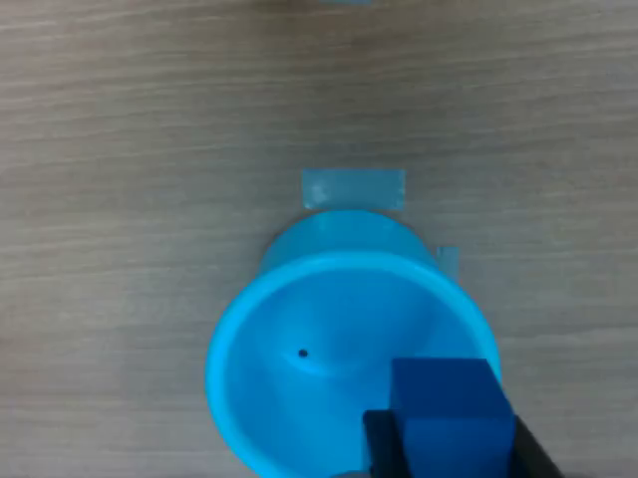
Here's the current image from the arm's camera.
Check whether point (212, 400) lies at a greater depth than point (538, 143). No.
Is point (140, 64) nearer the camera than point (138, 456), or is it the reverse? point (140, 64)
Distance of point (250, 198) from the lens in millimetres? 262
